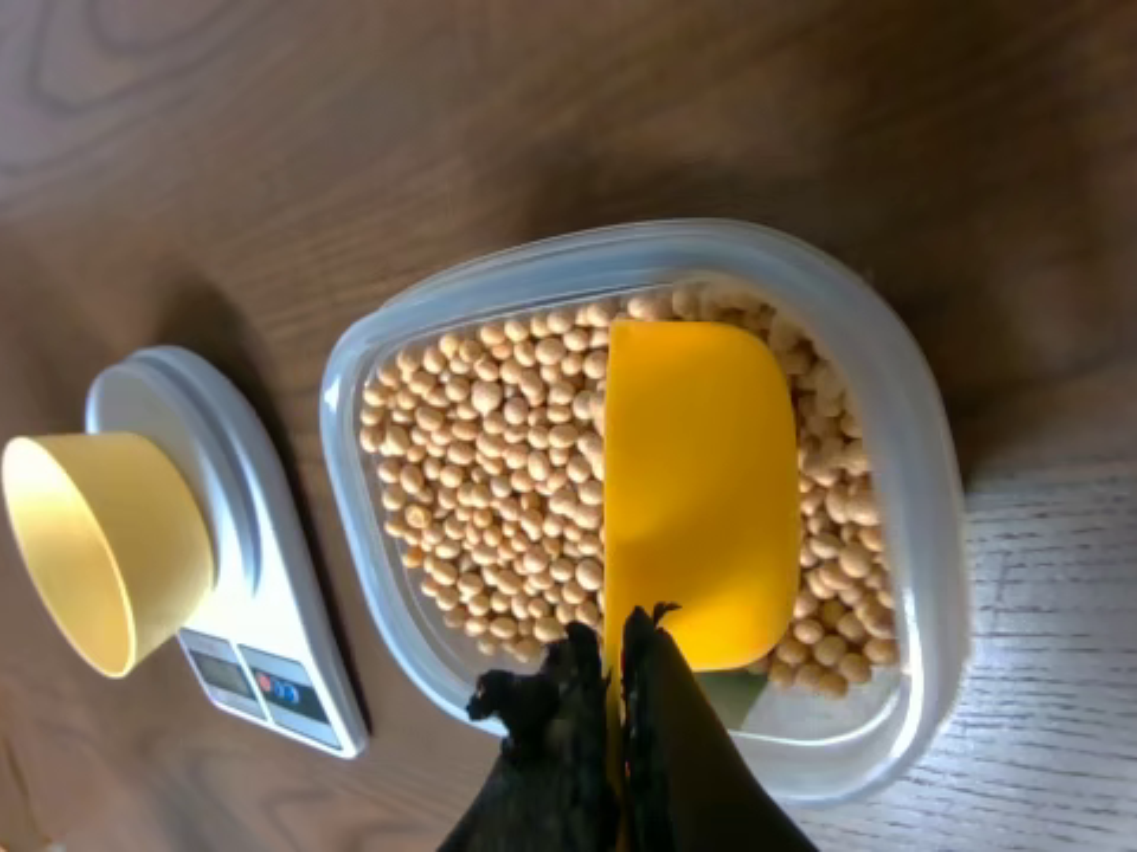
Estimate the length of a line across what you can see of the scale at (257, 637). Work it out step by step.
Physical size: about 22.2 cm
Edges: (141, 351), (314, 745)
Size in pixels = sqrt((314 - 141)^2 + (745 - 351)^2) = 430 px
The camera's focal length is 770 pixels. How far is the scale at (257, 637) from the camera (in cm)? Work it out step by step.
Depth = focal length * physical size / size in pixels = 770 * 22.2 / 430 = 39.8 cm
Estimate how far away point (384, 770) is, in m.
0.399
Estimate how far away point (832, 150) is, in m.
0.184
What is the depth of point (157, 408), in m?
0.356
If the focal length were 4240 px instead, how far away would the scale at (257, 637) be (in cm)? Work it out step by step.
Depth = focal length * physical size / size in pixels = 4240 * 22.2 / 430 = 218.9 cm
